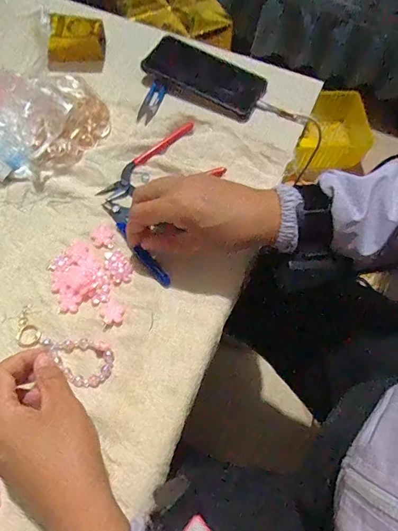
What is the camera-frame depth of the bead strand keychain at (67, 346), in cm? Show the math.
Edges: (17, 331), (111, 375)
True span across the view ≈ 10.1 cm
Apparent span = √((111 − 17)² + (375 − 331)²) = 104 px
Focal length ≈ 380 px
Distance = focal length × true span ÷ apparent span = 380 × 10.1 ÷ 104 = 36.9 cm
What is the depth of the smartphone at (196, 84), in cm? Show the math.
Edges: (147, 54), (256, 104)
True span across the view ≈ 15.9 cm
Apparent span = √((256 − 147)² + (104 − 54)²) = 120 px
Distance = focal length × true span ÷ apparent span = 380 × 15.9 ÷ 120 = 50.4 cm
